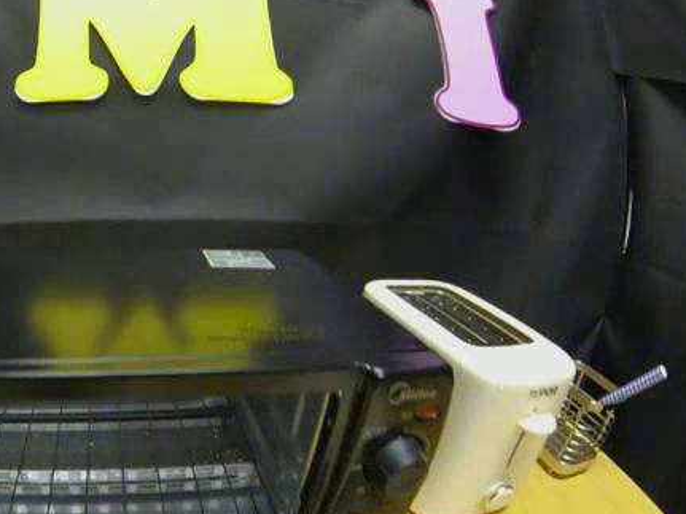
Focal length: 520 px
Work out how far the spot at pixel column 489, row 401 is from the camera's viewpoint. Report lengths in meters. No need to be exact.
0.32 meters
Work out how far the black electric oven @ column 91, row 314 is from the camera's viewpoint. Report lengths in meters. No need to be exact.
0.22 meters
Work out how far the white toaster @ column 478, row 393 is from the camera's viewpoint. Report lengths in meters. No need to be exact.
0.32 meters
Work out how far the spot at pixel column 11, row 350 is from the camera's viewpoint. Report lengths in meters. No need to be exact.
0.17 meters
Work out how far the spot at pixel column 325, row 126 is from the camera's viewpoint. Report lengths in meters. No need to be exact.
0.63 meters
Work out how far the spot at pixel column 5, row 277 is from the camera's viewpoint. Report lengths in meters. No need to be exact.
0.26 meters
